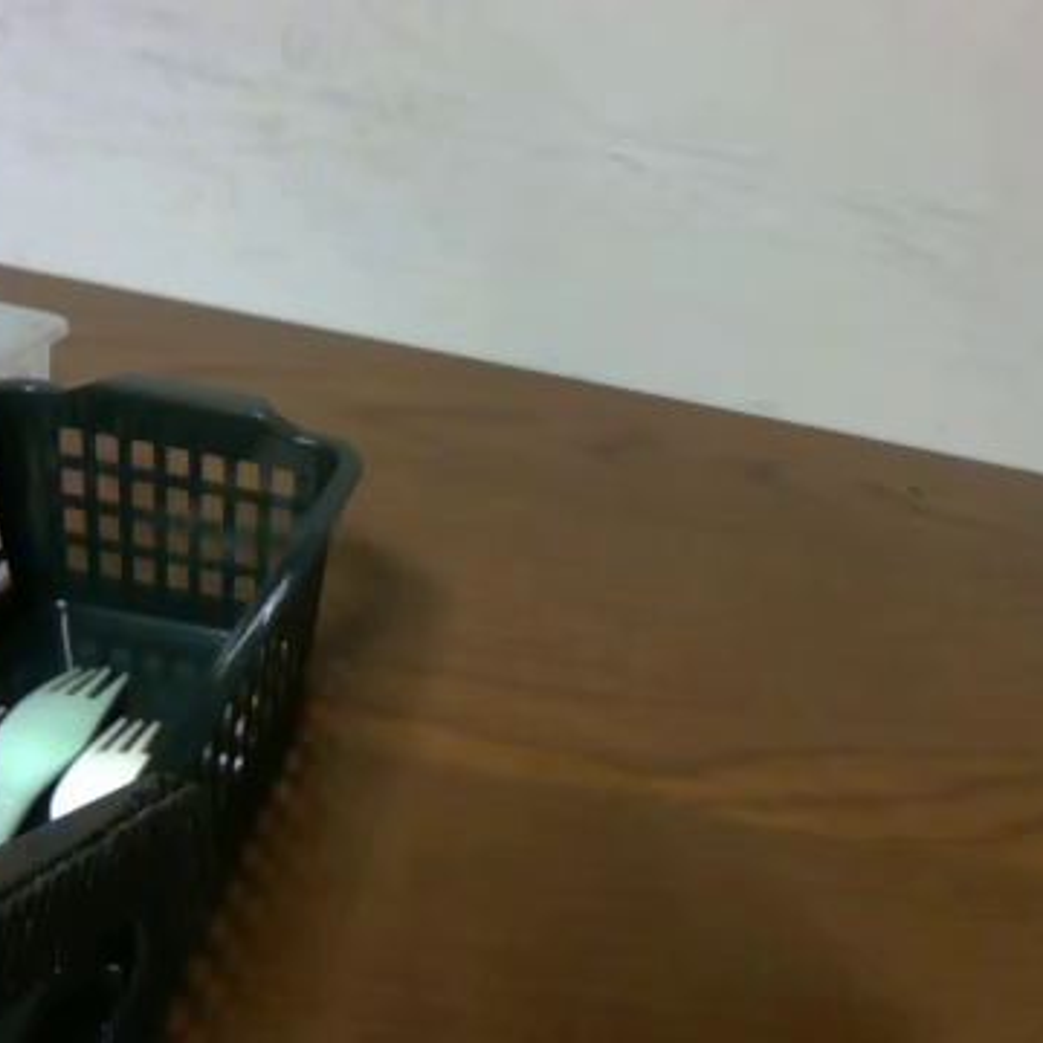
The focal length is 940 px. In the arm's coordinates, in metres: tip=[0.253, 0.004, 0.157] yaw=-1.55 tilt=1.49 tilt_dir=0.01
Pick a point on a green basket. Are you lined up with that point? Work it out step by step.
Green basket: at (160, 496)
Going straight down, the gripper lands: below the picture
Error right in the picture ≈ -0.155 m
Error up in the picture ≈ 0.217 m
Picture right, in the arm's axes = (cos(yaw), sin(yaw)) = (cos(-1.55), sin(-1.55)) = (0.021, -1.000)
Picture up, in the arm's axes = (-sin(yaw), cos(yaw)) = (1.000, 0.021)
Move = error right × picture right + error up × picture up = -0.155 × (0.021, -1.000) + 0.217 × (1.000, 0.021) = (0.214, 0.160) m
New position = tip + move = (0.253, 0.004) + (0.214, 0.160) = (0.467, 0.164) m
Length of the move = √(0.214² + 0.160²) = 0.267 m
Lined up (within 0.02 m)? 0.267 ≥ 0.02, so no
